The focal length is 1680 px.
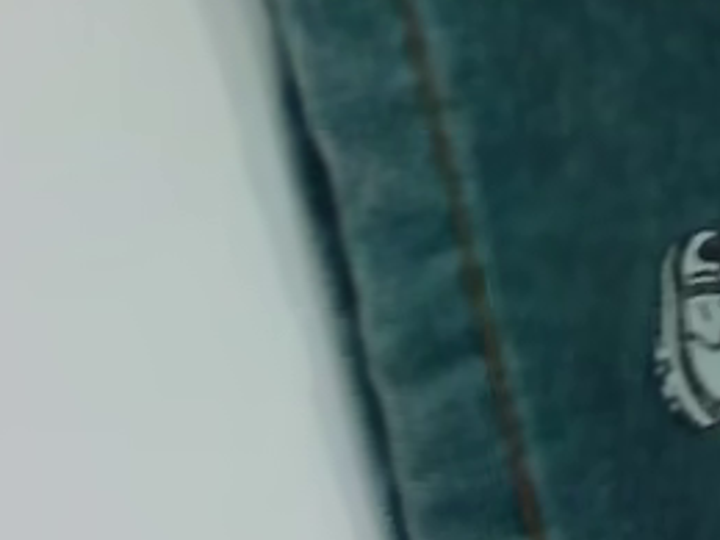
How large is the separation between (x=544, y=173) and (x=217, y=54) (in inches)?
1.69

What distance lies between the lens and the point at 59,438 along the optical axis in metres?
0.182

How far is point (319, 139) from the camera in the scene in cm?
19.6

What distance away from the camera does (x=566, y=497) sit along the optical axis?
0.203 m

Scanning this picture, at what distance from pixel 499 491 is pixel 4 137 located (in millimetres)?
70

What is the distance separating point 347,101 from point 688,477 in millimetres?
65

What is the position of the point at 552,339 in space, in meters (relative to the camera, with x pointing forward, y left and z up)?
(0.205, -0.024, -0.008)

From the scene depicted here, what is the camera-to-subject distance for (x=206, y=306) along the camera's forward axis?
0.623ft

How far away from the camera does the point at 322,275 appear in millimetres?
196

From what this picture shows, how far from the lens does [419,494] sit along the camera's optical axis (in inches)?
7.74

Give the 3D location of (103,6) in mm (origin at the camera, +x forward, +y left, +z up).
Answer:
(189, 28, 29)

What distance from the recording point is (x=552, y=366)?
8.06 inches

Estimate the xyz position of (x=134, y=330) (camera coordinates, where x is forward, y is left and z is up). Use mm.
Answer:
(186, 25, -7)

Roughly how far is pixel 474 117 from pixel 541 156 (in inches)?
0.40

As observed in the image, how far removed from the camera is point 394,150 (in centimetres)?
19.9

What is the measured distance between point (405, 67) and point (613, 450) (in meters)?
0.054

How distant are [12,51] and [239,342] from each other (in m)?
0.040

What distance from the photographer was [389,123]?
19.9cm
